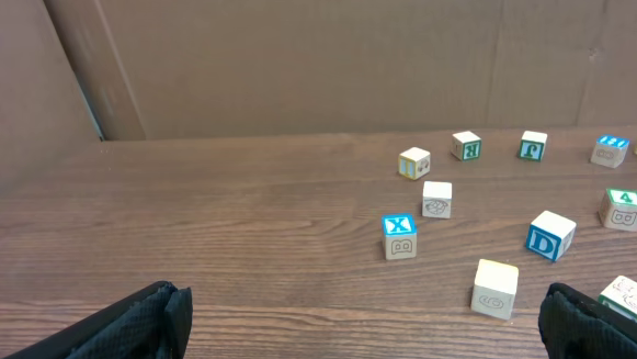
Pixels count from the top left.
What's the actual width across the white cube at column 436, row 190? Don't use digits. Three centimetres
